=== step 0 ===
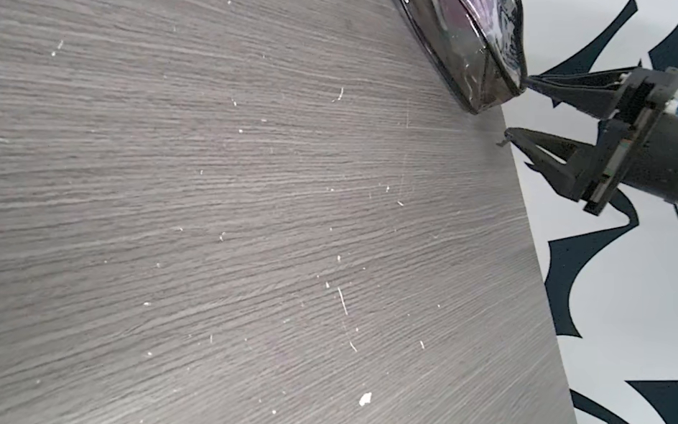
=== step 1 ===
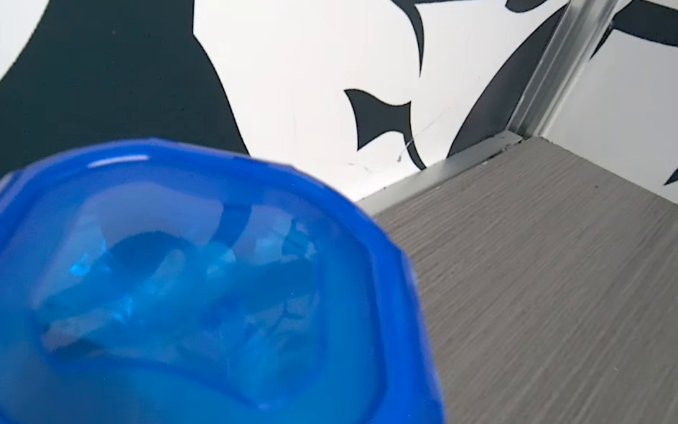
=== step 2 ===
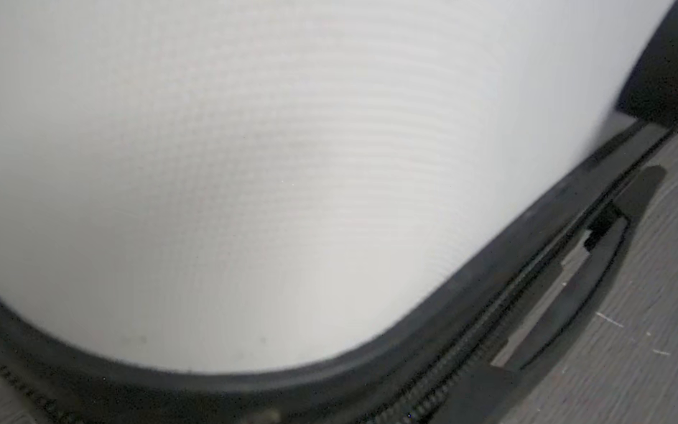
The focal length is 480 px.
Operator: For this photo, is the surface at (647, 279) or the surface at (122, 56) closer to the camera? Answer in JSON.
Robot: {"answer": "surface at (122, 56)"}
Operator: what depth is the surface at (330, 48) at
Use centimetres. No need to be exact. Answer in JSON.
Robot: {"answer_cm": 5}
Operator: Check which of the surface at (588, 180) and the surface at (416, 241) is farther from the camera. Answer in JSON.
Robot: {"answer": "surface at (588, 180)"}
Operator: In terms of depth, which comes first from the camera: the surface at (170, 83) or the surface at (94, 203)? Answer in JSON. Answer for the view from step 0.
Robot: {"answer": "surface at (94, 203)"}
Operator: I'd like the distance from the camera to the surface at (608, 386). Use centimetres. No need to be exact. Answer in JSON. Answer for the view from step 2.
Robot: {"answer_cm": 26}
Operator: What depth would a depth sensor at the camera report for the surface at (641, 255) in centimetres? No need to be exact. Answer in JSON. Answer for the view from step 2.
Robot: {"answer_cm": 36}
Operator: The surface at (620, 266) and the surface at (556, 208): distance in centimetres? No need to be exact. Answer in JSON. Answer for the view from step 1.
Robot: {"answer_cm": 7}
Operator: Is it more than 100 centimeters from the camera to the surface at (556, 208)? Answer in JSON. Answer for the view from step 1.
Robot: {"answer": false}
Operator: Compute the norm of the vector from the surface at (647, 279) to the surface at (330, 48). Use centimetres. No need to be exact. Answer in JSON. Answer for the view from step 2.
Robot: {"answer_cm": 34}
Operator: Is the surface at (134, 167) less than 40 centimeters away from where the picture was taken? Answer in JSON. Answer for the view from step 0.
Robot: {"answer": true}
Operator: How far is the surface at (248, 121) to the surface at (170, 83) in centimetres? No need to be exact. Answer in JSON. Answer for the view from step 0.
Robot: {"answer_cm": 5}
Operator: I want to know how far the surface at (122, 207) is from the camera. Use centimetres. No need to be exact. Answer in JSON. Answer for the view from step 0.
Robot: {"answer_cm": 19}
